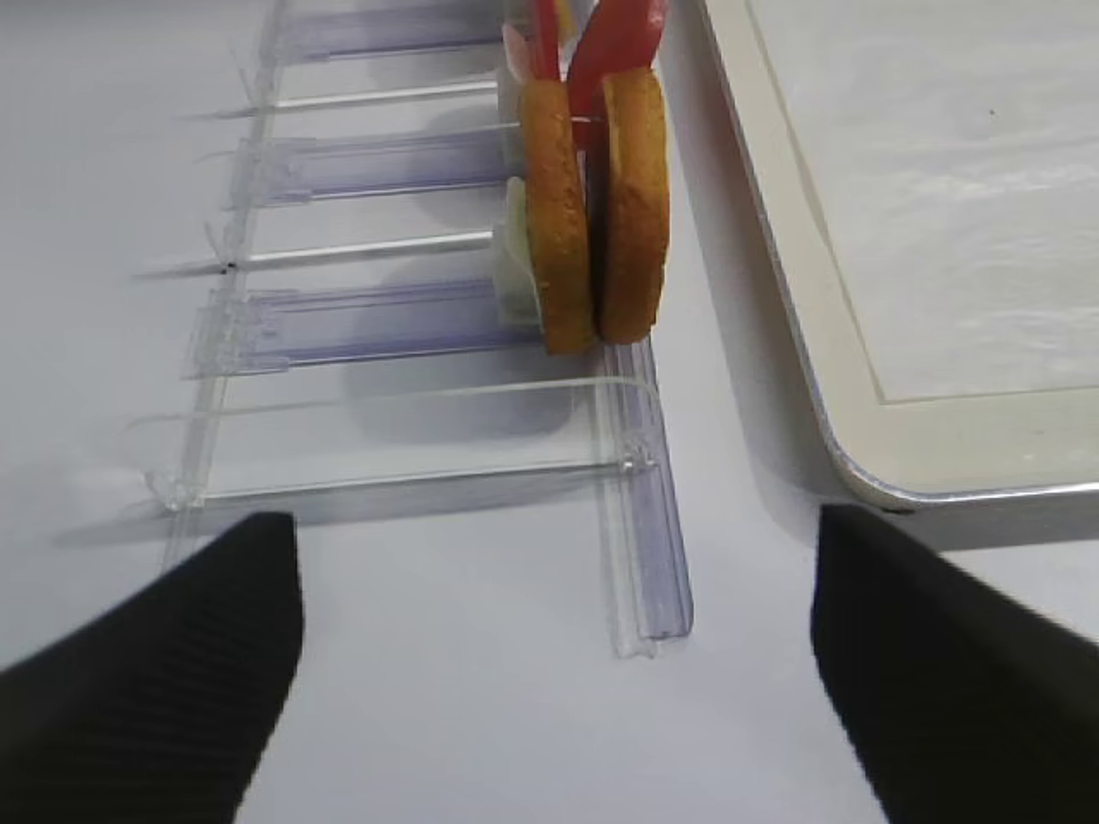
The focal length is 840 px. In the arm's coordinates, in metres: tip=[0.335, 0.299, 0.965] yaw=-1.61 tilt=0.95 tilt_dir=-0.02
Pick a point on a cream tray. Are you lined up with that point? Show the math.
Cream tray: pixel (806, 328)
Spot straight below the gripper: (567, 759)
Gap right in the picture ~ 0.097 m
Gap up in the picture ~ 0.153 m
Picture right, in the arm's axes = (cos(yaw), sin(yaw)) = (cos(-1.61), sin(-1.61)) = (-0.039, -0.999)
Picture up, in the arm's axes = (-sin(yaw), cos(yaw)) = (0.999, -0.039)
Move = gap right * picture right + gap up * picture up = 0.097 * (-0.039, -0.999) + 0.153 * (0.999, -0.039) = (0.149, -0.103) m
New position = tip + move = (0.335, 0.299) + (0.149, -0.103) = (0.484, 0.196) m
Length of the move = sqrt(0.149**2 + (-0.103)**2) = 0.181 m
Lined up (within 0.02 m)? 0.181 >= 0.02, so no
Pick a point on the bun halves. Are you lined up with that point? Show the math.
Bun halves: pixel (636, 206)
Spot straight below the gripper: (567, 759)
Gap right in the picture ~ 0.024 m
Gap up in the picture ~ 0.142 m
Picture right, in the arm's axes = (cos(yaw), sin(yaw)) = (cos(-1.61), sin(-1.61)) = (-0.039, -0.999)
Picture up, in the arm's axes = (-sin(yaw), cos(yaw)) = (0.999, -0.039)
Move = gap right * picture right + gap up * picture up = 0.024 * (-0.039, -0.999) + 0.142 * (0.999, -0.039) = (0.141, -0.030) m
New position = tip + move = (0.335, 0.299) + (0.141, -0.030) = (0.476, 0.269) m
Length of the move = sqrt(0.141**2 + (-0.030)**2) = 0.144 m
Lined up (within 0.02 m)? 0.144 >= 0.02, so no
